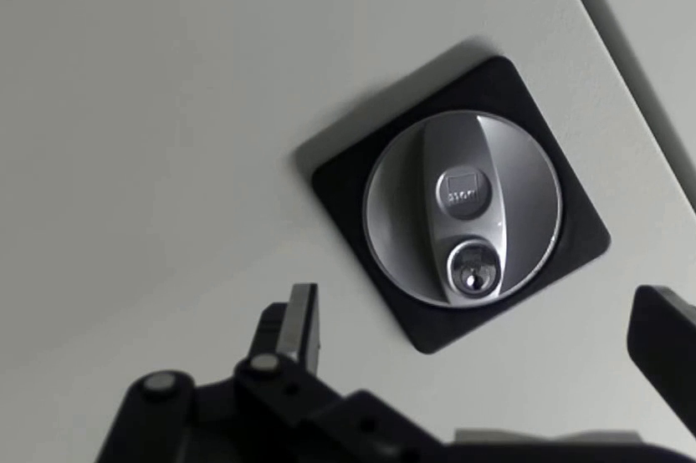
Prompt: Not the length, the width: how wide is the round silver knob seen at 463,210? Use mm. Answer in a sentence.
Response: From the image, the width of the round silver knob seen at 463,210 is estimated at 74 mm.

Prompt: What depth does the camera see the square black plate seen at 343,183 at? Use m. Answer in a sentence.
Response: The depth of the square black plate seen at 343,183 is 0.216 m.

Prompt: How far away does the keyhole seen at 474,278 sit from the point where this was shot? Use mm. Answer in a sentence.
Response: The keyhole seen at 474,278 appears at a camera distance of 210 mm.

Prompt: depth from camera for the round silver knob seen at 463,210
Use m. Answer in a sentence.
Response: The z-distance from the camera to the round silver knob seen at 463,210 is 0.206 m.

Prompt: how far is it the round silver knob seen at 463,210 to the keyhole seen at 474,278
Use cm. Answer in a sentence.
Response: From the round silver knob seen at 463,210 to the keyhole seen at 474,278 it is 2.6 cm.

